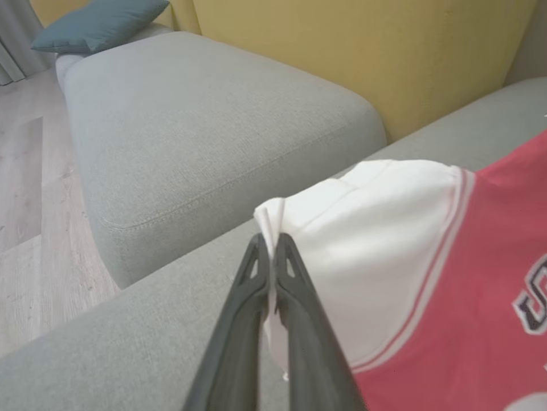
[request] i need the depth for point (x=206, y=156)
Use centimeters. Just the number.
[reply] 44.0
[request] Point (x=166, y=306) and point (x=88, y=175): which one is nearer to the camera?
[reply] point (x=166, y=306)
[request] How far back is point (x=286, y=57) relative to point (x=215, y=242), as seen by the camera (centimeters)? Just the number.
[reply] 46.9
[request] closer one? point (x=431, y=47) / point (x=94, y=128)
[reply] point (x=431, y=47)
